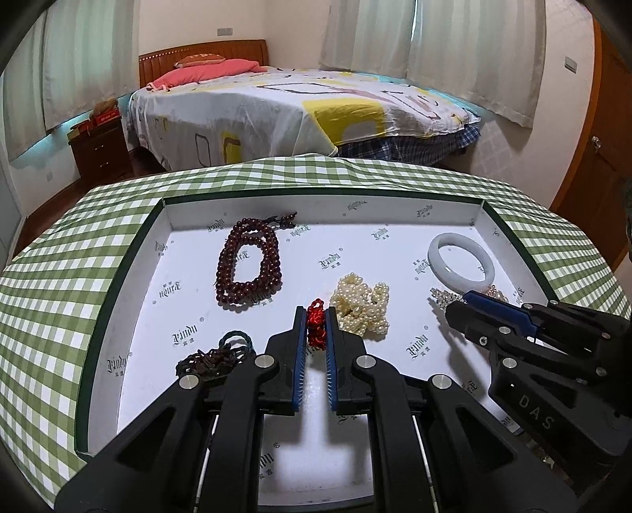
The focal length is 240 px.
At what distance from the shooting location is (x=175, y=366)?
117 mm

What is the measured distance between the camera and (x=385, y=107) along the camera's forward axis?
1.486 ft

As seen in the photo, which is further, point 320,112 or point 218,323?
point 320,112

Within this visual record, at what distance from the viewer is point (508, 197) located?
0.37 m

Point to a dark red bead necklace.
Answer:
[248, 268]

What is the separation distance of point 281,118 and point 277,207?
25.1cm

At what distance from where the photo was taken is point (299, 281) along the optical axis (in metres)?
0.17

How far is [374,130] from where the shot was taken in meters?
0.45

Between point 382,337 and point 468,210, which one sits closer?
point 382,337

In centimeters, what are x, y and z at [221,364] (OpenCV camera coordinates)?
(-5.2, 6.0, 11.5)

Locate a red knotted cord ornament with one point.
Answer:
(316, 323)

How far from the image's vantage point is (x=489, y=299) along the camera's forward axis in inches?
4.80

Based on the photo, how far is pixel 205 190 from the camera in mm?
247

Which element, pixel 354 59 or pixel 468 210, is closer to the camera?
pixel 468 210

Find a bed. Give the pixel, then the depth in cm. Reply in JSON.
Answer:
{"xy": [296, 106], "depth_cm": 34.2}

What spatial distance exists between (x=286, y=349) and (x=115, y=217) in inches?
10.63

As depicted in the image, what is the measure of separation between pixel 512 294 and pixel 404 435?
8.00 inches

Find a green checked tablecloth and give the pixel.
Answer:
[51, 315]

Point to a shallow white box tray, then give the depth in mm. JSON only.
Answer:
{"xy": [130, 299], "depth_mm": 131}

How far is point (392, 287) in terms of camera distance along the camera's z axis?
17.1cm

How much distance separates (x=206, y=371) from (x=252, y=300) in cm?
5.8

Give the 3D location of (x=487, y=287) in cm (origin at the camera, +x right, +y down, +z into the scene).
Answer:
(14.2, 2.7, 16.5)

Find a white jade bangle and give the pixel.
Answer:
[460,262]
